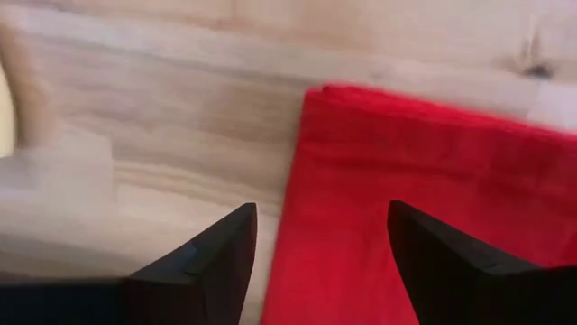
State the lateral offset of the red napkin near (x=481, y=170) with respect to the gripper tips. I need it in meters. right: 0.061m
